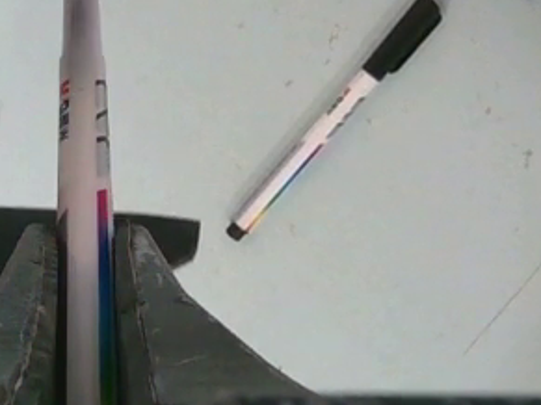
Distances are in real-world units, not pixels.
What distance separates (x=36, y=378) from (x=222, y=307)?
33.2 centimetres

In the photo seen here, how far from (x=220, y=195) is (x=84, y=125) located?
0.833 feet

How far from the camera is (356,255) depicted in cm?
39.7

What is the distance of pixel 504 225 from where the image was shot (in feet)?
1.266

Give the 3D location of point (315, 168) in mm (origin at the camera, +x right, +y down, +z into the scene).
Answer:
(19, -17, 392)

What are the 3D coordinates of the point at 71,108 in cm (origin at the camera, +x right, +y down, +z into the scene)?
(-3.9, -1.8, 15.1)

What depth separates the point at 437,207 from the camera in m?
0.388

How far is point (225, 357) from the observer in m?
0.087

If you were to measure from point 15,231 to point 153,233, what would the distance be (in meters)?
0.036

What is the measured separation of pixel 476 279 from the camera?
391 millimetres

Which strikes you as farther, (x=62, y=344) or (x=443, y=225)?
(x=443, y=225)

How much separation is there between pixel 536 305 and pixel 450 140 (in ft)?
0.268

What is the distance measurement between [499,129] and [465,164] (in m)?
0.021

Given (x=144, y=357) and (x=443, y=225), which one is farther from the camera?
(x=443, y=225)

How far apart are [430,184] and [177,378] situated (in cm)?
31.8

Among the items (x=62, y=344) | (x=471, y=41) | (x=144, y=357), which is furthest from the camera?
(x=471, y=41)

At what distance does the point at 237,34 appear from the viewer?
1.269 feet

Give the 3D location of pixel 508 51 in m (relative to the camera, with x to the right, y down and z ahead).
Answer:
(0.100, -0.067, 0.373)

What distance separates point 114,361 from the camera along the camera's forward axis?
0.108m

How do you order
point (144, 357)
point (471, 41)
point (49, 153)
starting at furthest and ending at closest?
point (49, 153), point (471, 41), point (144, 357)

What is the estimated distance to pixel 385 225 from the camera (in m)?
0.393

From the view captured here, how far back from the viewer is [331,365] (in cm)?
40.7
